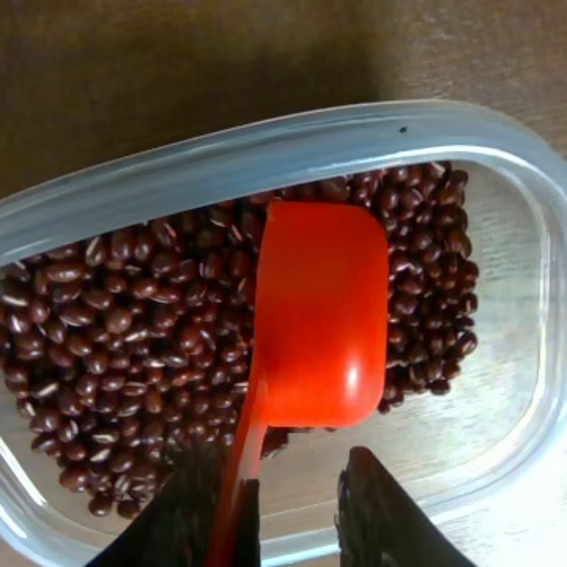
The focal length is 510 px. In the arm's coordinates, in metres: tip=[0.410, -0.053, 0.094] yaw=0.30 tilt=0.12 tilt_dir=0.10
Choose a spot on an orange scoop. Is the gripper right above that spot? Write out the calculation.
Orange scoop: at (315, 386)
Going straight down, the gripper lands at: (277, 401)
Gap right in the picture ≈ 0.008 m
Gap up in the picture ≈ 0.004 m
Picture right, in the arm's axes = (cos(yaw), sin(yaw)) = (cos(0.30), sin(0.30)) = (0.955, 0.296)
Picture up, in the arm's axes = (-sin(yaw), cos(yaw)) = (-0.296, 0.955)
Move = gap right · picture right + gap up · picture up = 0.008 · (0.955, 0.296) + 0.004 · (-0.296, 0.955) = (0.006, 0.006) m
New position = tip + move = (0.410, -0.053) + (0.006, 0.006) = (0.416, -0.047) m
Length of the move = √(0.006² + 0.006²) = 0.008 m
Lined up (within 0.02 m)? 0.008 < 0.02, so yes
